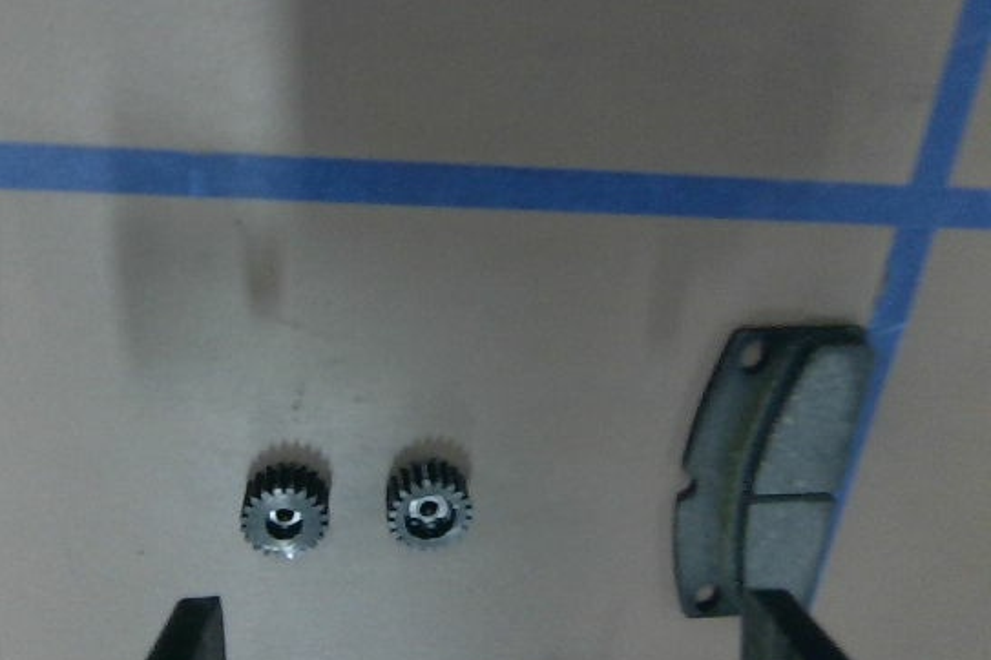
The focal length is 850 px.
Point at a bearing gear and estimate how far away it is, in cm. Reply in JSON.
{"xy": [283, 513], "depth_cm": 21.2}
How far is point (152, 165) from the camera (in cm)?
18.2
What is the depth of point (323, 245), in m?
0.19
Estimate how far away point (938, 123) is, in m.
0.20
